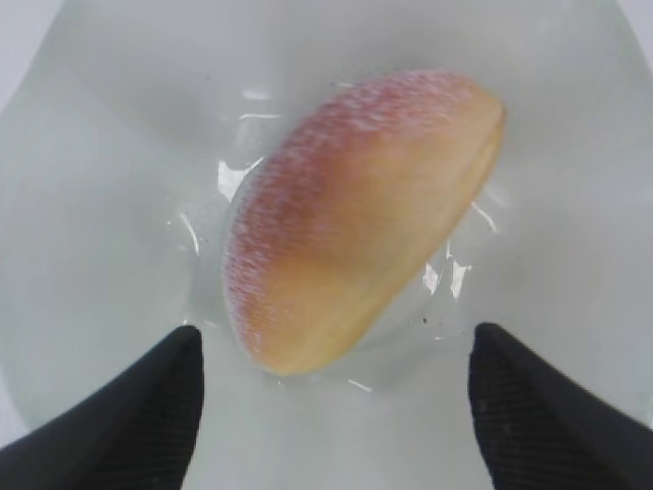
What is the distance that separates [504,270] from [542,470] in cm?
11.7

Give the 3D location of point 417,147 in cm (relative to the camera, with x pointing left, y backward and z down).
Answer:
(-2.5, -13.8, -2.2)

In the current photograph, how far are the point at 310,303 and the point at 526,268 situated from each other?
0.299 ft

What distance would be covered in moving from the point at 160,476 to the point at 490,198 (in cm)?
14.6

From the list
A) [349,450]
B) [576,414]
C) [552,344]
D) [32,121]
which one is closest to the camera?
[576,414]

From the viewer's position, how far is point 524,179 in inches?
7.16

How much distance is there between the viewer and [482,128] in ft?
0.47

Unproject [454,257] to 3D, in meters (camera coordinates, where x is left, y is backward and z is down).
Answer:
(-0.050, -0.199, 0.012)

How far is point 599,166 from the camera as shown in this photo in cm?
16.2

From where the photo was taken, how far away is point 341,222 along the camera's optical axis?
0.14 meters

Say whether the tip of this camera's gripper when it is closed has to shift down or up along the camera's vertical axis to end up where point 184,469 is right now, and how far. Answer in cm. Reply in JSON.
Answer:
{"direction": "down", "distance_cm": 1.9}

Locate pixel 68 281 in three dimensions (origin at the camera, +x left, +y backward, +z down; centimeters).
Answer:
(8.3, -16.3, 1.7)

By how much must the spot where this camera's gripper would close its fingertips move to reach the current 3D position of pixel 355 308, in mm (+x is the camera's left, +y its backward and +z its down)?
(-6, -25, -8)

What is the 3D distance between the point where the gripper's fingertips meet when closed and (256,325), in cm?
4.4

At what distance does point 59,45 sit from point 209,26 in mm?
43

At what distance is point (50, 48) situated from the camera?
0.14m

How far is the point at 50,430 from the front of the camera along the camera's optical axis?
0.249 feet

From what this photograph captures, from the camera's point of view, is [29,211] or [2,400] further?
[2,400]

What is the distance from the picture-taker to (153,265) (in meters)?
0.19

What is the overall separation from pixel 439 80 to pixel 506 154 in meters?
0.05

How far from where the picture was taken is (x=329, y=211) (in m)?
0.14

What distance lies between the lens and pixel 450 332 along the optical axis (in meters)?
0.20

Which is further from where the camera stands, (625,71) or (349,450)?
(349,450)

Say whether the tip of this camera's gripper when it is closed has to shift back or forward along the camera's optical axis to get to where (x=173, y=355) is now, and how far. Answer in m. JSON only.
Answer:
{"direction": "back", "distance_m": 0.020}

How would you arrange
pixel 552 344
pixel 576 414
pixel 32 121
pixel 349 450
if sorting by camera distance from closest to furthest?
pixel 576 414
pixel 32 121
pixel 552 344
pixel 349 450

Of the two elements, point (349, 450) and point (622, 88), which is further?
point (349, 450)

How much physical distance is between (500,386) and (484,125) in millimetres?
77
